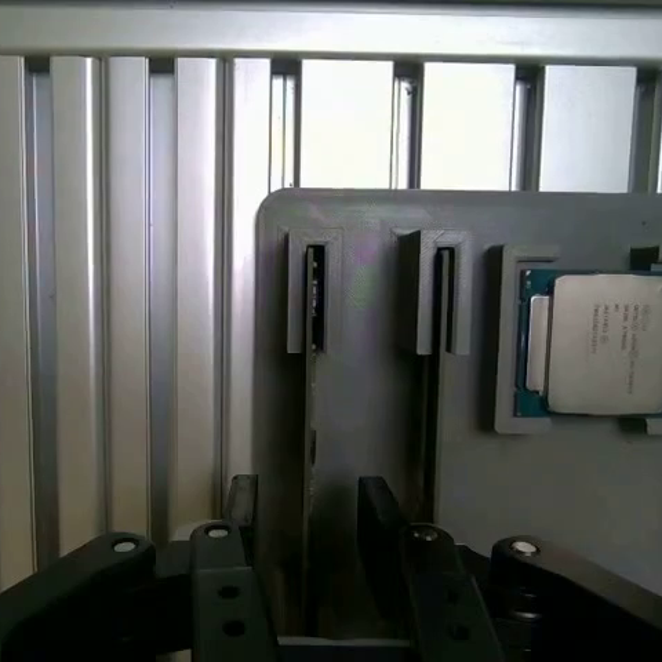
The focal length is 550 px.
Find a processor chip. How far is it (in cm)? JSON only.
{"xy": [614, 320], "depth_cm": 16.0}
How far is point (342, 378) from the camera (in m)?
0.175
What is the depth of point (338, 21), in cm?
17.3
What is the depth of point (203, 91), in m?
0.175
